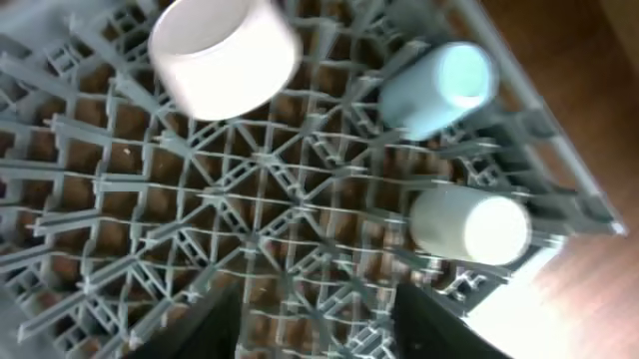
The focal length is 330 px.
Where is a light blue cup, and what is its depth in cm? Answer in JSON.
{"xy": [446, 85], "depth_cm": 26.2}
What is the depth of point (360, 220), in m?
0.35
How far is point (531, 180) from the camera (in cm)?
33.4
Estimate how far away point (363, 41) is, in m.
0.35
